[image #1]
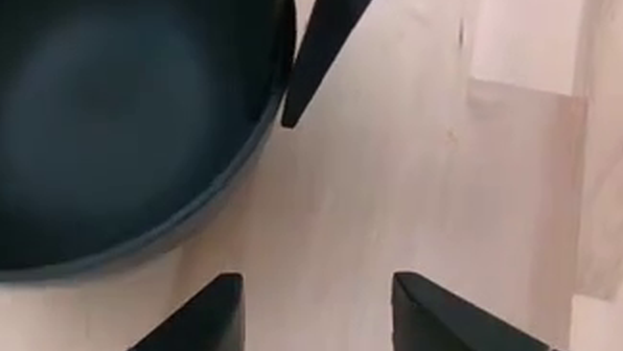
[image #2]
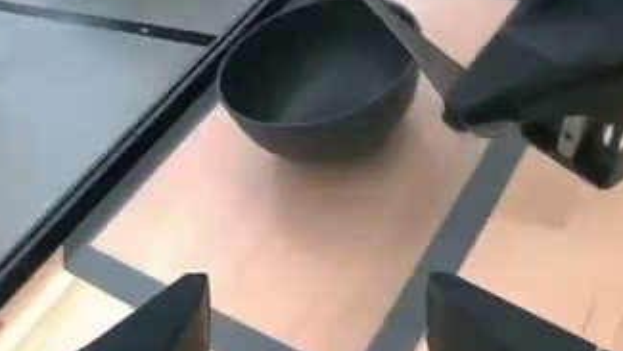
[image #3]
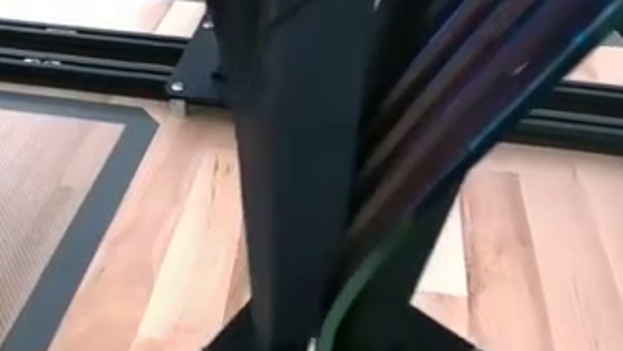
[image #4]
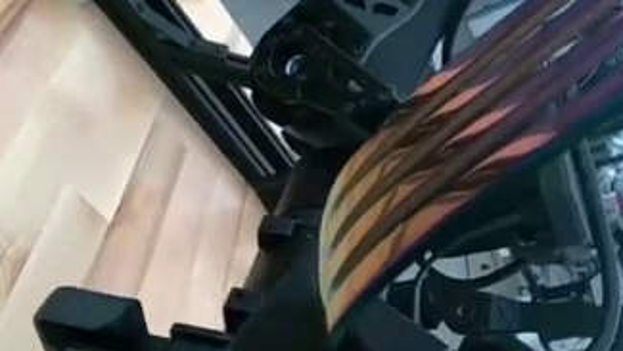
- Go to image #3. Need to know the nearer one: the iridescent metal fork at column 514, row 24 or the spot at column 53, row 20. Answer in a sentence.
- Weighing the iridescent metal fork at column 514, row 24 against the spot at column 53, row 20 for camera distance, the nearer is the iridescent metal fork at column 514, row 24.
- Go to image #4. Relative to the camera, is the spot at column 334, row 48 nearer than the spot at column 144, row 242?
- Yep
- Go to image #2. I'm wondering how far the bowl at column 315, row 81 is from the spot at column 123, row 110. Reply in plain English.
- Straight-line distance, the spot at column 123, row 110 to the bowl at column 315, row 81: 70.3 inches.
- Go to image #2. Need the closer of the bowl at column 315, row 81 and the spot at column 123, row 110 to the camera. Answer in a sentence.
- Comparing how far the bowl at column 315, row 81 and the spot at column 123, row 110 are from the camera, the nearer is the bowl at column 315, row 81.
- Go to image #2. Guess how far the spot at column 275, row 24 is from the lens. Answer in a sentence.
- The distance between the lens and the spot at column 275, row 24 is 19.8 inches.
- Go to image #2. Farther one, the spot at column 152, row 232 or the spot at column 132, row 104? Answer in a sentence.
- Depth comparison of the spot at column 152, row 232 and the spot at column 132, row 104: the farther is the spot at column 132, row 104.
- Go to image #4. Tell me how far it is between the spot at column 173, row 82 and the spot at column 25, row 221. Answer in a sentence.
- The spot at column 173, row 82 and the spot at column 25, row 221 sit about 8.6 inches from each other.
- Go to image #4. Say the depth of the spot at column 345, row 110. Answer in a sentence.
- The spot at column 345, row 110 sits 10.7 inches from the camera.
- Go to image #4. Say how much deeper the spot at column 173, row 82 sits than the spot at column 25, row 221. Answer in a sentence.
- From the camera, the spot at column 173, row 82 is more distant than the spot at column 25, row 221 by 7.1 inches.
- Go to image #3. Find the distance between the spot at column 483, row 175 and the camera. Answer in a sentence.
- The scene depth at the spot at column 483, row 175 is 18.4 inches.
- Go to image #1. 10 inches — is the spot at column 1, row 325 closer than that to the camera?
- Yep
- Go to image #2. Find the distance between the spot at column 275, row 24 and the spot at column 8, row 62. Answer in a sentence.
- A straight line from the spot at column 275, row 24 to the spot at column 8, row 62 would be 99.9 inches long.
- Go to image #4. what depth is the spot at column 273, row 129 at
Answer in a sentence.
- The spot at column 273, row 129 lies at roughly 26.7 inches from the camera.
